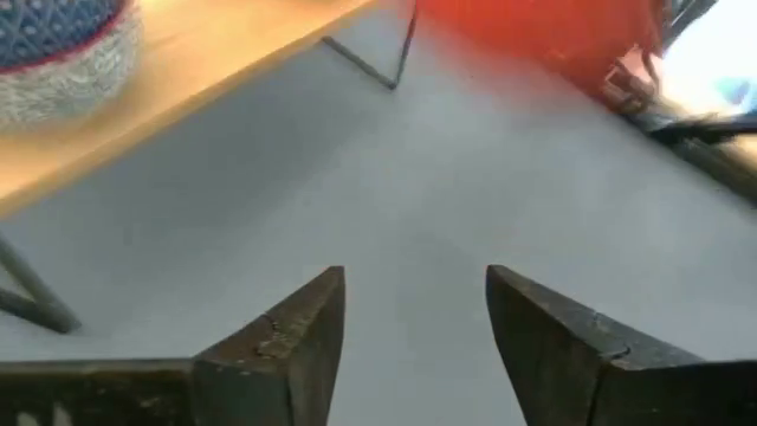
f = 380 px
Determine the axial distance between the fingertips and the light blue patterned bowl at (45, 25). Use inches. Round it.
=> Approx. 3 in.
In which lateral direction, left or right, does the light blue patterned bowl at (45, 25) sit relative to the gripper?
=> Going by the photo, left.
